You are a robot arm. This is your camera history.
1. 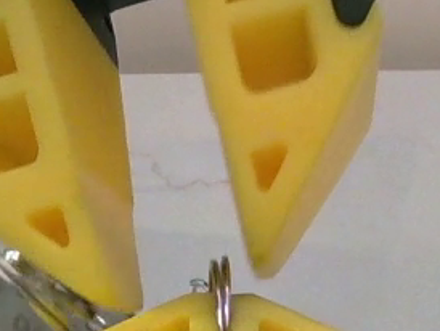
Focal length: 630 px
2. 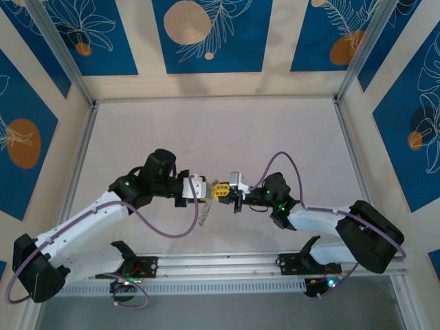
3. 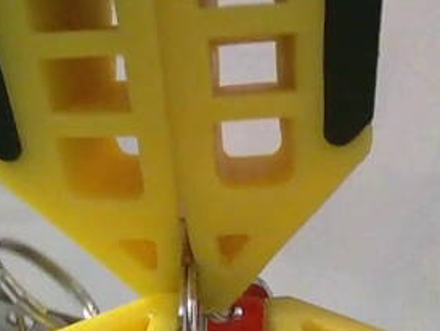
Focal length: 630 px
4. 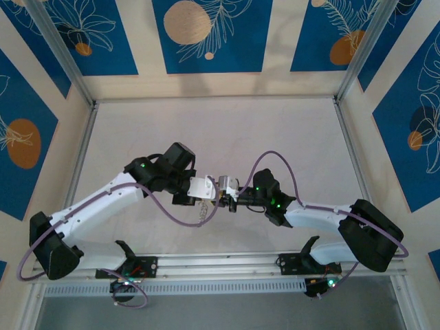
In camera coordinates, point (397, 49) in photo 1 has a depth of 74.5 cm.
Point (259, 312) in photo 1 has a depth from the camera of 8.5 cm.
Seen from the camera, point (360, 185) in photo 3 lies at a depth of 39.8 cm.
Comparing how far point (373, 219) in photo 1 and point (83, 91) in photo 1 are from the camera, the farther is point (373, 219) in photo 1.
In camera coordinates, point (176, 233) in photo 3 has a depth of 8.7 cm.
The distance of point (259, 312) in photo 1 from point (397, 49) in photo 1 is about 71.0 cm.
